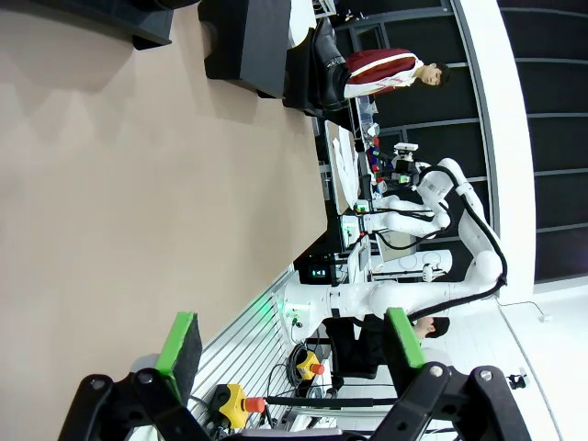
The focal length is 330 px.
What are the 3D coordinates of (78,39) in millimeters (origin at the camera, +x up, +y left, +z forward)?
(198, 228, 262)

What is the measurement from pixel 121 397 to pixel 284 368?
1.037 m

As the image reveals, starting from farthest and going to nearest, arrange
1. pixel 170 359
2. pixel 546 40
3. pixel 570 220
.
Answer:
1. pixel 570 220
2. pixel 546 40
3. pixel 170 359

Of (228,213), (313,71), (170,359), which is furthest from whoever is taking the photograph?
(313,71)

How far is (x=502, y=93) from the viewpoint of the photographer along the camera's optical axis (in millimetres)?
3811

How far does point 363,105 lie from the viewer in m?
4.688

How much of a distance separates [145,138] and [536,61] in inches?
206.46

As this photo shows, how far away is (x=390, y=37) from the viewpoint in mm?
4542

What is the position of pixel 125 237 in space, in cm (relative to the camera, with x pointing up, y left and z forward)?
(-1.3, 18.2, 33.2)

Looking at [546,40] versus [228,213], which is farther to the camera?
[546,40]

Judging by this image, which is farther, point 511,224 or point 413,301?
point 511,224

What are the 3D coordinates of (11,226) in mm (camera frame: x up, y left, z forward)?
(-1, 228, 201)

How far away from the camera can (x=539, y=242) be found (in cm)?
403.6

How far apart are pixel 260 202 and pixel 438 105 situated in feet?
15.758

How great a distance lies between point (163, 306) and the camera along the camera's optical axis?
37.7 cm

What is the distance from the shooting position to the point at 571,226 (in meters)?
3.751

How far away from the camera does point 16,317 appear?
19.4cm

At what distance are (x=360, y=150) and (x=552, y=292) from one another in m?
3.752

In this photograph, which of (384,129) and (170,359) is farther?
(384,129)

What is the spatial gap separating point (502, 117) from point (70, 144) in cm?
503.3

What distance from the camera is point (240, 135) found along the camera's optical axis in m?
0.623

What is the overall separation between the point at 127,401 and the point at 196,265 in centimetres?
37.5

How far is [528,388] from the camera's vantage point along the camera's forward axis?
8.482ft
